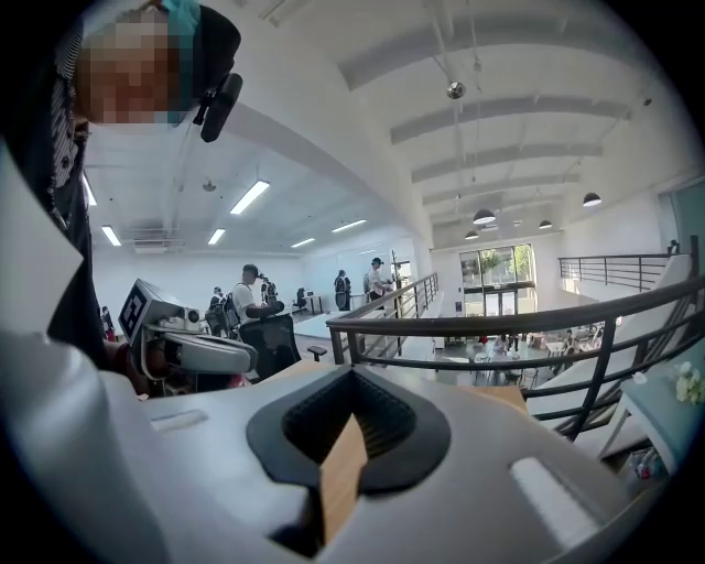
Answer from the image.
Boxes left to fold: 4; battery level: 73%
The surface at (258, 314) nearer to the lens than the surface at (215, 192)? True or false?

true

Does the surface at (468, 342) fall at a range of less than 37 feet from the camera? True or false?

true

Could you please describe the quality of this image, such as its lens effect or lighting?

The image is brightly lit with strong fisheye distortion and dark, rounded corners.

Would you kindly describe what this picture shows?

A wide-angle view from a gripper on the upper level of a bright, white-walled building shows several people, some office-style furniture, and dark railings overlooking a lower floor with tables and large windows.

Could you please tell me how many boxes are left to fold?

4 boxes

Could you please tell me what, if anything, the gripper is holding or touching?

A flat, tan piece resembling cardboard or wood

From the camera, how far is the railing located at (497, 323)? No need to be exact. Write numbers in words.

two feet

